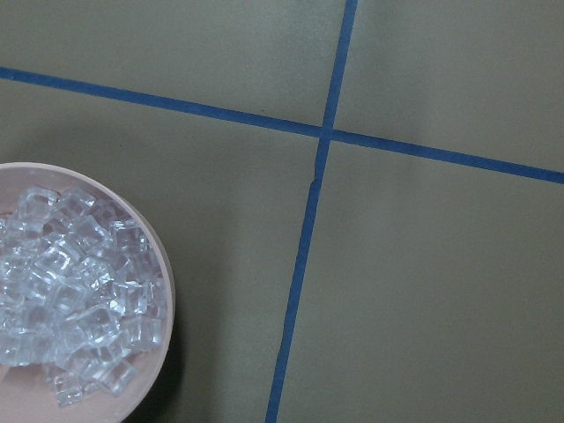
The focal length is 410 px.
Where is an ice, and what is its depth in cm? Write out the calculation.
Location: (36, 203)
Endpoints: (18, 200), (52, 208)
Span in the image = √((52 − 18)² + (208 − 200)²) = 35 px
True span ≈ 2.7 cm
Distance = focal length × true span / span in the image = 410 × 2.7 / 35 = 31.6 cm
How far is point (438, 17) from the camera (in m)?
0.371
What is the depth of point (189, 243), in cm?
37.3
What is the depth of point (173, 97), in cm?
37.1
